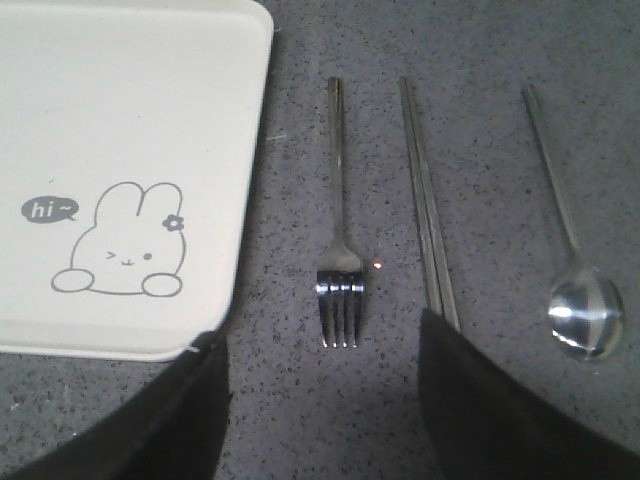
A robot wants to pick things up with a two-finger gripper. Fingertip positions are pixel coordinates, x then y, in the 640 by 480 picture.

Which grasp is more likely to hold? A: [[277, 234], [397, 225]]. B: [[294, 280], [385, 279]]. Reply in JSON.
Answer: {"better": "B", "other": "slips"}

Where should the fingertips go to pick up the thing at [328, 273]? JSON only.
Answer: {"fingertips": [[296, 276], [383, 277]]}

